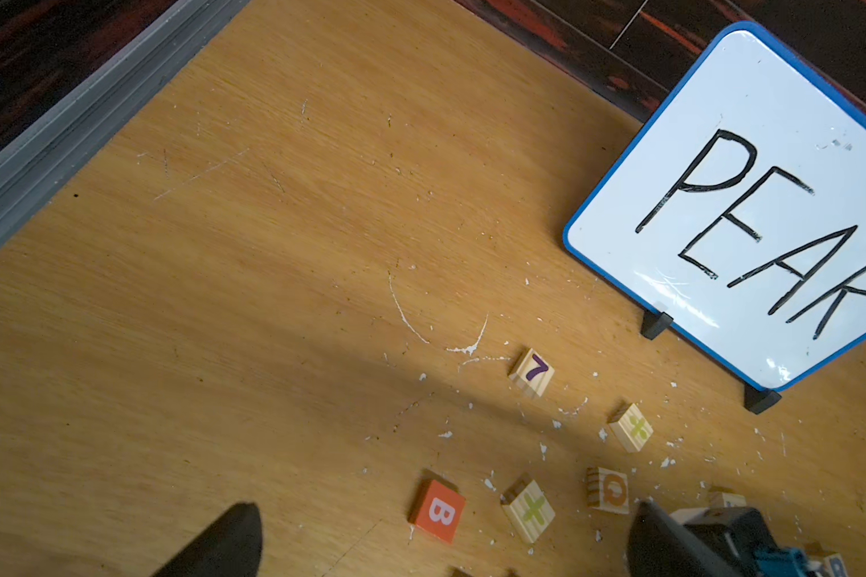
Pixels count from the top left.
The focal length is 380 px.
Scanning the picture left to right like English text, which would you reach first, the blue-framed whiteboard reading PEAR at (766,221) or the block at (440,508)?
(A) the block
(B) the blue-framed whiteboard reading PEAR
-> (A)
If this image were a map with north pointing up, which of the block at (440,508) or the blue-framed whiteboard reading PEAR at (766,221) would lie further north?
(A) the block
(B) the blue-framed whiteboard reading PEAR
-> (B)
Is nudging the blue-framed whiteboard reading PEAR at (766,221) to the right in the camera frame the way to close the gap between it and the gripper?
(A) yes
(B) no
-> (B)
